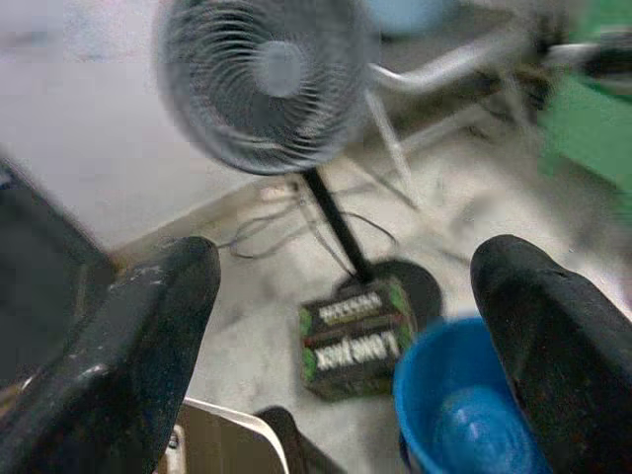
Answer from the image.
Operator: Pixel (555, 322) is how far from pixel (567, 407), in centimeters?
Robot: ~1.4cm
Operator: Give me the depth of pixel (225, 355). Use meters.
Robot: ~1.015m
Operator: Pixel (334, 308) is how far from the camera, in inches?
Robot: ~33.7in
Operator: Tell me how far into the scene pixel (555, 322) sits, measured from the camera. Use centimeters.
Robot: ~6.8cm
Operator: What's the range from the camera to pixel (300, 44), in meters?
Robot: ~0.467m
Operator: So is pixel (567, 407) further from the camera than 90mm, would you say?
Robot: no
